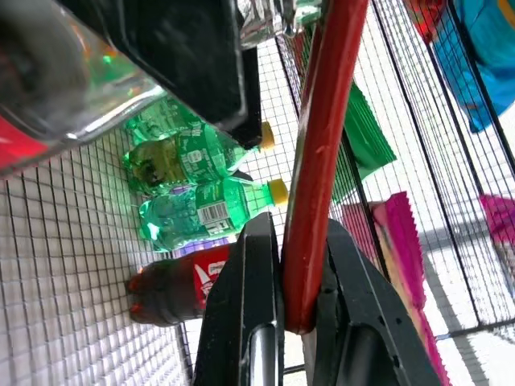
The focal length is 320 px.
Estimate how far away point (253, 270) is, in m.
0.071
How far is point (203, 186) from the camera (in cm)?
32.5
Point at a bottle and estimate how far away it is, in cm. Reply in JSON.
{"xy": [212, 211], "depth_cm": 31.1}
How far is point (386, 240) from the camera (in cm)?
18.8
